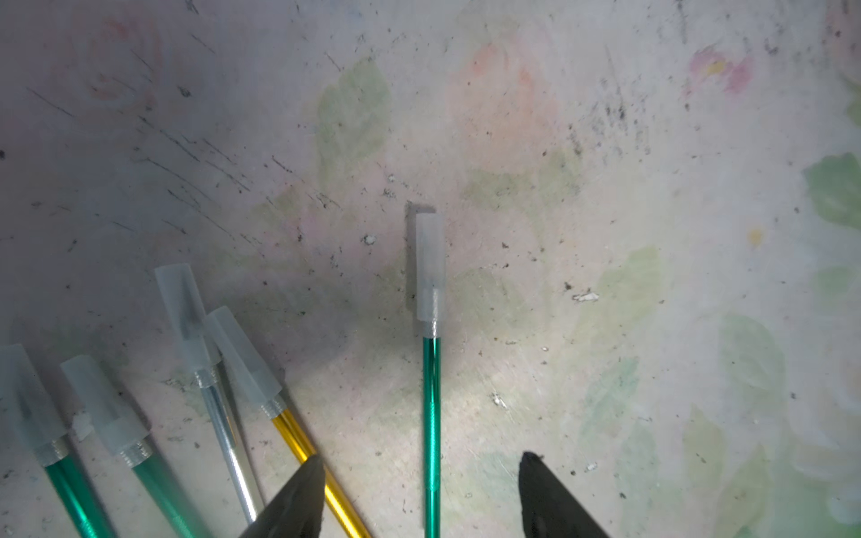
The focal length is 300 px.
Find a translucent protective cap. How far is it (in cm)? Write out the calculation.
Pixel: (121, 430)
Endpoints: (74, 357), (130, 445)
Span in the image = √((130 - 74)² + (445 - 357)²) = 104 px
Real span ≈ 4.0 cm
Depth = focal length · real span / span in the image = 300 · 4.0 / 104 = 11.5 cm
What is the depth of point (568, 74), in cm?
12.0
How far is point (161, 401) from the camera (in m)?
0.126
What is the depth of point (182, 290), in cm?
11.9
